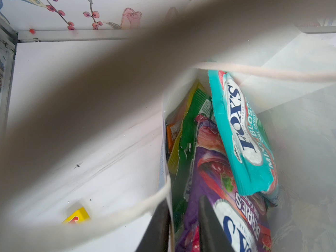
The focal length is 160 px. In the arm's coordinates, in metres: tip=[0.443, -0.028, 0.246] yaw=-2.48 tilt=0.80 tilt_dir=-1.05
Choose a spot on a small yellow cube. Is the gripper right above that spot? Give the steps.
Small yellow cube: pixel (77, 215)
Where the gripper would land: (177, 197)
Error right in the image ~ -0.144 m
Error up in the image ~ -0.045 m
Image right, in the arm's axes = (cos(yaw), sin(yaw)) = (cos(-2.48), sin(-2.48)) = (-0.789, -0.614)
Image up, in the arm's axes = (-sin(yaw), cos(yaw)) = (0.614, -0.789)
Move = error right * image right + error up * image up = -0.144 * (-0.789, -0.614) + (-0.045) * (0.614, -0.789) = (0.086, 0.124) m
New position = tip + move = (0.443, -0.028) + (0.086, 0.124) = (0.529, 0.096) m
Distance to move = sqrt(0.086**2 + 0.124**2) = 0.151 m
Lined up (within 0.02 m)? 0.151 >= 0.02, so no
